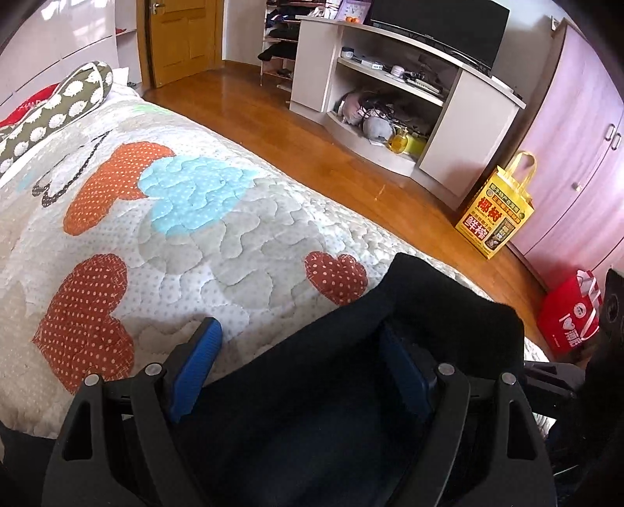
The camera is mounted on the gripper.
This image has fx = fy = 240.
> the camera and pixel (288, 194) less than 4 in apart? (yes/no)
No
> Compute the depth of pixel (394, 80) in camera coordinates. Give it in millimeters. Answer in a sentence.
The estimated depth of pixel (394, 80) from the camera is 784 mm.
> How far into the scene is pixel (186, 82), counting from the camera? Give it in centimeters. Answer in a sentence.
Measured from the camera, pixel (186, 82) is 174.4 cm away.
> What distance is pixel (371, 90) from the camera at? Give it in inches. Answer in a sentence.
The estimated depth of pixel (371, 90) from the camera is 45.4 in.
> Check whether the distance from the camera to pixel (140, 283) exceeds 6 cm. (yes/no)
Yes
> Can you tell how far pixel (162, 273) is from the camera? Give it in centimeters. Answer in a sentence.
In camera coordinates, pixel (162, 273) has a depth of 12.3 cm.
